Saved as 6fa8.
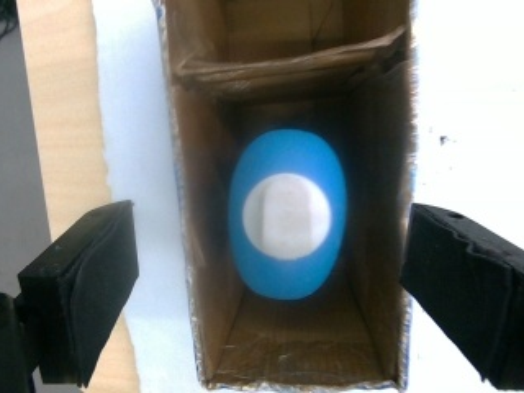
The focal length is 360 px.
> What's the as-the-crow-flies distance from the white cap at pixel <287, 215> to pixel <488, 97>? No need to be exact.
roughly 10 in
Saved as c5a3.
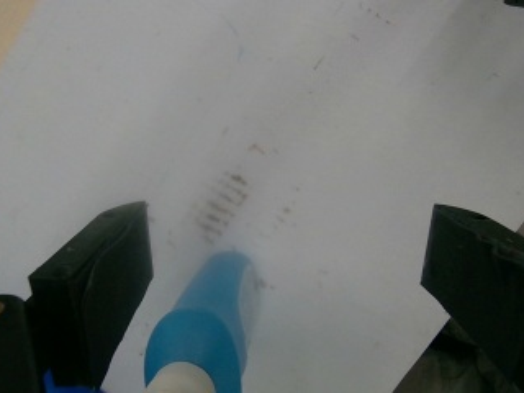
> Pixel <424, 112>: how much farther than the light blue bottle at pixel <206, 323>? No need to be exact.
Approximately 5 in.
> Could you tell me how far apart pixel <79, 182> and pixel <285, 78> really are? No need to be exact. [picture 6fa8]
10 in or so.
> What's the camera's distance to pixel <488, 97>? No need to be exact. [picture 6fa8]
Around 12 in.
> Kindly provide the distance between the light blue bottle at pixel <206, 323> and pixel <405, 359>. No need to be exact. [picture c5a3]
approx 9 in
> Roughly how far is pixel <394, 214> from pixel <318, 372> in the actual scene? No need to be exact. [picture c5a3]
About 7 in.
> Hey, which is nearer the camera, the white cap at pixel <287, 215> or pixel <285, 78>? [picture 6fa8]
The white cap at pixel <287, 215>.
